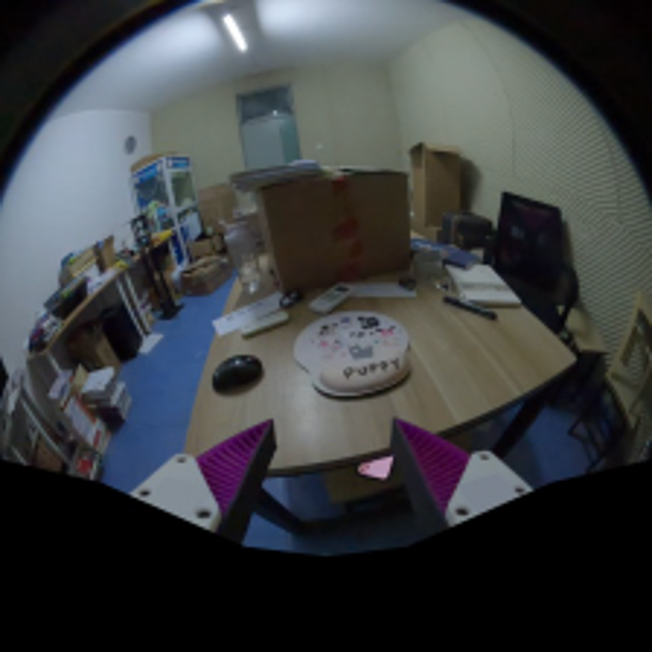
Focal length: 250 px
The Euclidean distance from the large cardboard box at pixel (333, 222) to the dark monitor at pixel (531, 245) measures 125.0 cm.
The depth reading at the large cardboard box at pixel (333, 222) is 64.1 cm.
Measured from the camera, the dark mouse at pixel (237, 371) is 44.6 cm away.
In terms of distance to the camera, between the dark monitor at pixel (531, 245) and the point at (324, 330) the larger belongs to the dark monitor at pixel (531, 245).
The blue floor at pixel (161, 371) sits 164.9 cm from the camera.
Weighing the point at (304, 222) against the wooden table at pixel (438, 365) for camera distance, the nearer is the wooden table at pixel (438, 365).
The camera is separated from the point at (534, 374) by 35.7 cm.
